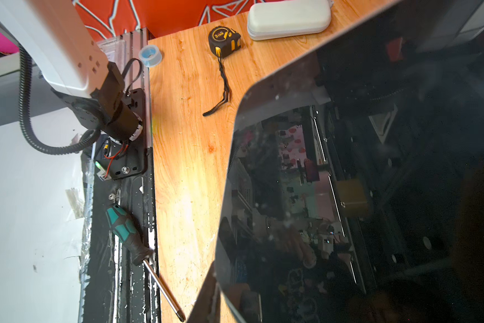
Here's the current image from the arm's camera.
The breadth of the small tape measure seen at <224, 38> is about 68 mm.
